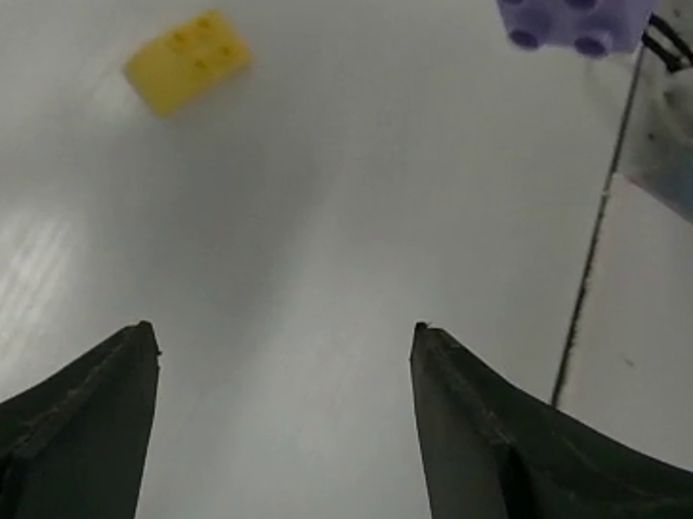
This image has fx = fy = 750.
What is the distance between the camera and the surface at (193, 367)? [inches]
13.6 inches

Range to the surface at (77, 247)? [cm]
33.4 centimetres

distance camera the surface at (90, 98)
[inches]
13.9 inches

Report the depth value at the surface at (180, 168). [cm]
36.6 centimetres

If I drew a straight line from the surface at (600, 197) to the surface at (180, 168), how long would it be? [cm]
28.1 centimetres

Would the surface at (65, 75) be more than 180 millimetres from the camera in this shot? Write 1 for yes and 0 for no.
1

